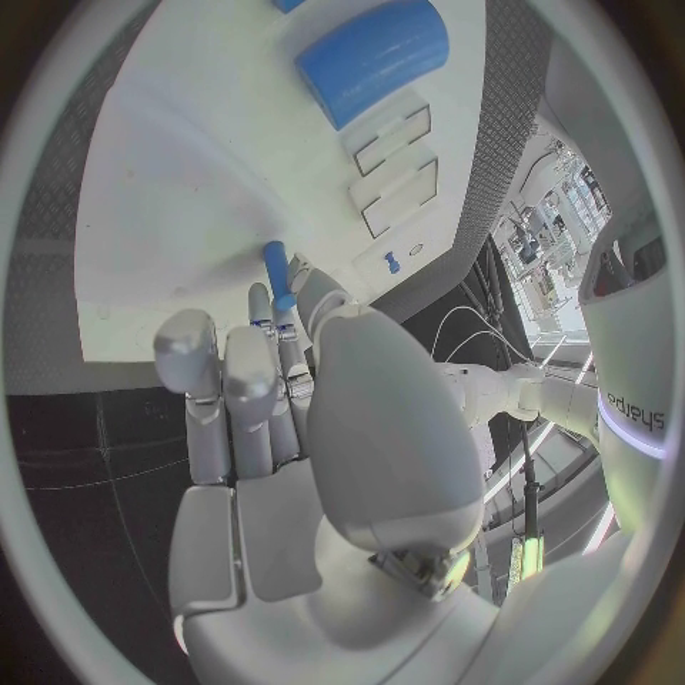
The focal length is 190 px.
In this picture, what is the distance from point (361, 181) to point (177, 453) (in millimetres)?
878

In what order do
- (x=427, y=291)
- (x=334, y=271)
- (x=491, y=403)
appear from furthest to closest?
1. (x=427, y=291)
2. (x=491, y=403)
3. (x=334, y=271)

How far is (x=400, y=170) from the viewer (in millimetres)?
112

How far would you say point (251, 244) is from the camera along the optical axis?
0.438 feet

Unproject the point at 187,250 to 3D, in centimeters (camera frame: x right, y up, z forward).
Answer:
(-10.3, 5.1, 10.6)

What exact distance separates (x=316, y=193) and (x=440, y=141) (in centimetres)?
10.7

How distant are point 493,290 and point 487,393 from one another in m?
0.463

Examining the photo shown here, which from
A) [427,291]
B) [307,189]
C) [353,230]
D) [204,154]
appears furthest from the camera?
[427,291]

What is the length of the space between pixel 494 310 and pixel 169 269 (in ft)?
2.860

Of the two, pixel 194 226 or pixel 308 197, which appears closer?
pixel 194 226

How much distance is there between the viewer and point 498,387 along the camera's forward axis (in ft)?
1.047

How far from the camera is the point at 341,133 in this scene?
8.9 cm

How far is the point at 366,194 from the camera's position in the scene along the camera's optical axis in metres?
0.123

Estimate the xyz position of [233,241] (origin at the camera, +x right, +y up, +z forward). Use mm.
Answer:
(-75, 58, 122)

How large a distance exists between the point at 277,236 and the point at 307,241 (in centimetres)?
2.9

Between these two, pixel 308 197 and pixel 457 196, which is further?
pixel 457 196

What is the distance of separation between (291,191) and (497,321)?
2.610 feet

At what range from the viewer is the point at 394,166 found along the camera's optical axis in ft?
0.355

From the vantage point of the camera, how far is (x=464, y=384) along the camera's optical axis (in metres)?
0.304

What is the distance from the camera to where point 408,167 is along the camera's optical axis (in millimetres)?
111

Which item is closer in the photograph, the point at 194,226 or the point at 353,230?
the point at 194,226

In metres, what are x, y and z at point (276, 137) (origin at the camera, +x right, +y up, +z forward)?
(-0.032, 0.087, 0.078)

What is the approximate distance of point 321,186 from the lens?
118 mm
